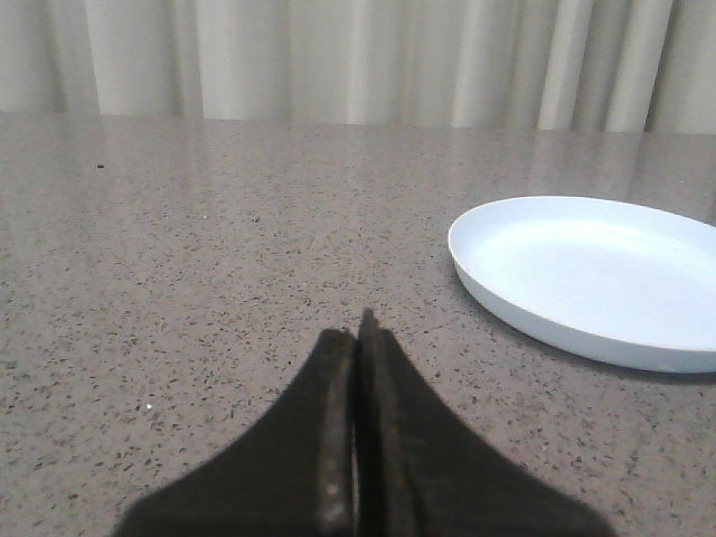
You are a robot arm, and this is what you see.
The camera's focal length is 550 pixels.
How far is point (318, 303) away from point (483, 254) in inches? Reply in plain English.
Looks like 5 inches.
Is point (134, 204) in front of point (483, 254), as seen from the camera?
No
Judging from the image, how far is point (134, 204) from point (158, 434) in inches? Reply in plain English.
roughly 10 inches
